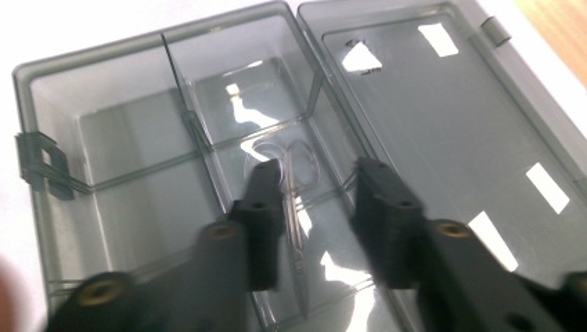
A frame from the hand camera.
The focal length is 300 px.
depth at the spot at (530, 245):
6.3 in
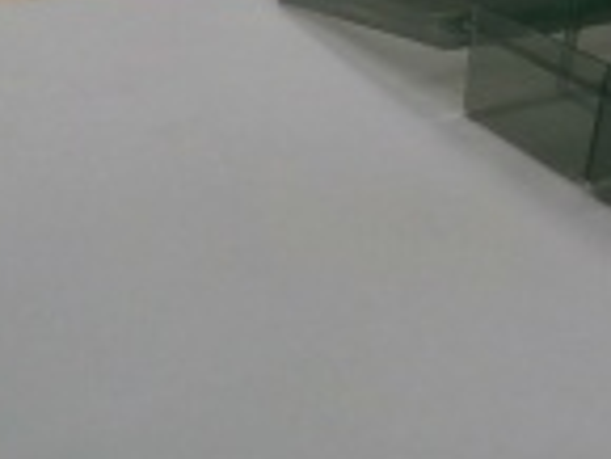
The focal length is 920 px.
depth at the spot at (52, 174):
11.0 in
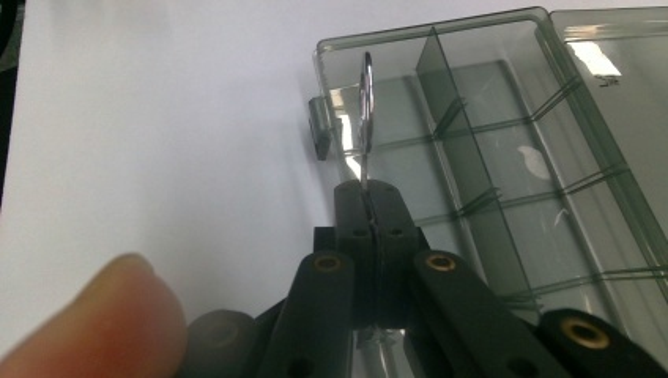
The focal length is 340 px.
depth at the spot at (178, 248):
7.3 in
